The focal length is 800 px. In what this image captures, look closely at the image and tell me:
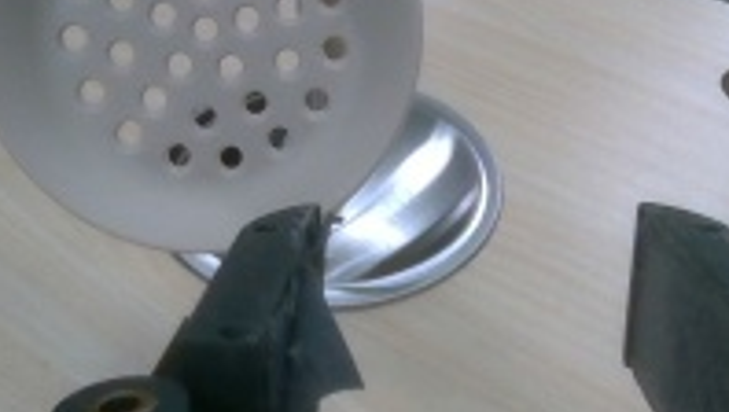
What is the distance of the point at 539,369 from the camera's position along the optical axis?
0.274 metres

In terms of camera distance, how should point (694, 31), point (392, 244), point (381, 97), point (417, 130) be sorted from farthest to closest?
point (694, 31), point (417, 130), point (392, 244), point (381, 97)

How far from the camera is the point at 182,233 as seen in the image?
201 mm

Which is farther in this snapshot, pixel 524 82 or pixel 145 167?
pixel 524 82

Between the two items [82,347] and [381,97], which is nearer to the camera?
[381,97]

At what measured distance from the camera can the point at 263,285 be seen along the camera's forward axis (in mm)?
84

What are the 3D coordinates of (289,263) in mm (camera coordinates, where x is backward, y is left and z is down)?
(-90, 8, 6)

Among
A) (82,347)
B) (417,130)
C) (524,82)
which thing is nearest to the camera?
(82,347)

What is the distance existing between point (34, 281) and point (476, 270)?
162 mm

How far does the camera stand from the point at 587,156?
359 mm

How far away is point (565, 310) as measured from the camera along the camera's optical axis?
0.293 metres

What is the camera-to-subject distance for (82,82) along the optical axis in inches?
7.81

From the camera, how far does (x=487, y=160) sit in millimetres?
342

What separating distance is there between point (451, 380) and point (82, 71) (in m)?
0.152

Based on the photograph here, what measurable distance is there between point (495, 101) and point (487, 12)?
84 mm

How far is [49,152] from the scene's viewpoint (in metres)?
0.197

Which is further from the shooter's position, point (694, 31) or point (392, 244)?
point (694, 31)

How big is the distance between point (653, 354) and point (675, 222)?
16mm

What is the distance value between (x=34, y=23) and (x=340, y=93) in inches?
2.87

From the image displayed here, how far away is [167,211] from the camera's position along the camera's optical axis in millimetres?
203

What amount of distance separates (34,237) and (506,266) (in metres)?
0.180

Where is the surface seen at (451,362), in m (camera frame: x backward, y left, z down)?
(-0.274, -0.030, 0.054)

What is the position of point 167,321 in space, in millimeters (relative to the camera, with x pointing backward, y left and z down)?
(-283, 68, 41)
